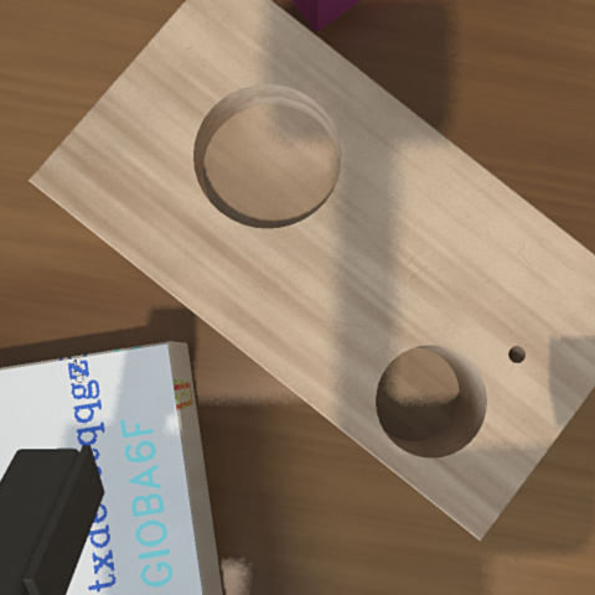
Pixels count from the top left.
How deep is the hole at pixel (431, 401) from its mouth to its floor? approximately 4.4 centimeters
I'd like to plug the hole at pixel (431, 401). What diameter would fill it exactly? approximately 3.4 centimeters
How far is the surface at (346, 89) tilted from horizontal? approximately 0°
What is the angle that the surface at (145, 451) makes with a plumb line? approximately 90°
